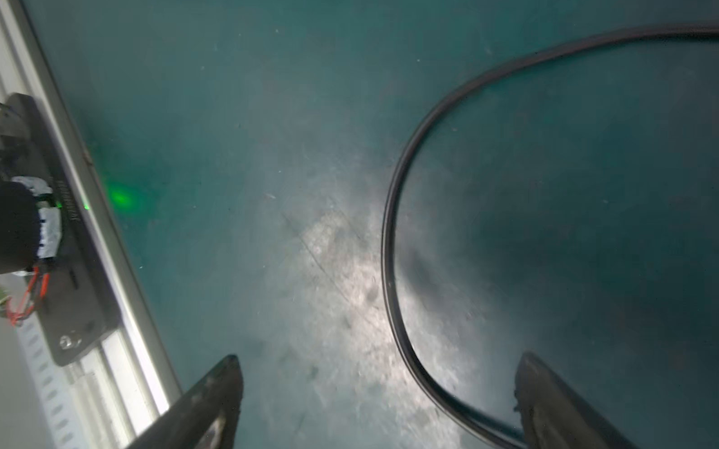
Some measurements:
- How far away from the viewer does the point at (255, 377) sit?
- 8.0in
- How far away from the viewer does the point at (630, 321) sit?
- 4.9in
- How far away from the viewer does the point at (549, 163) sit?
- 5.2in
- How far away from the viewer does the point at (85, 179) sit?
- 9.8in
